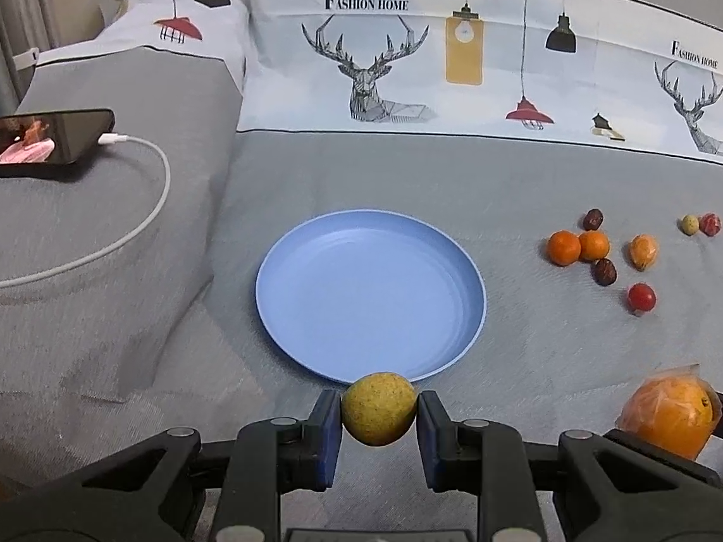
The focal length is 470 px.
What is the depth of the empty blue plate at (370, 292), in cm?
40.4
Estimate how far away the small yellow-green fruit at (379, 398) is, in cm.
14.6
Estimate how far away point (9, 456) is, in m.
0.179
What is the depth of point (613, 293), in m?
0.449
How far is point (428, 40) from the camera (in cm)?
64.5
